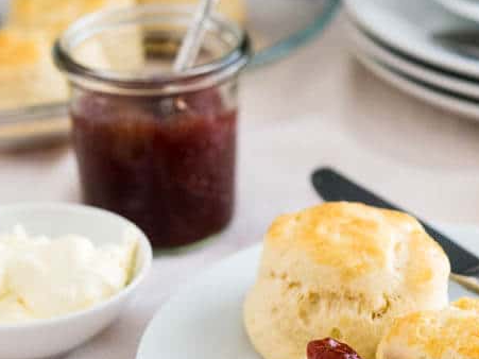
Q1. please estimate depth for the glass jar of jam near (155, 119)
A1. ~25.9 inches

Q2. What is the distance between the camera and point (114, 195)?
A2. ~26.3 inches

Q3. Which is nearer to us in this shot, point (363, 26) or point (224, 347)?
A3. point (224, 347)

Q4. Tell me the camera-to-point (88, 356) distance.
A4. ~24.0 inches

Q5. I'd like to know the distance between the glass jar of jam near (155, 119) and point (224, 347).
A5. ~4.1 inches

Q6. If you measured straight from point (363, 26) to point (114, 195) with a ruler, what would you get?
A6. ~6.3 inches

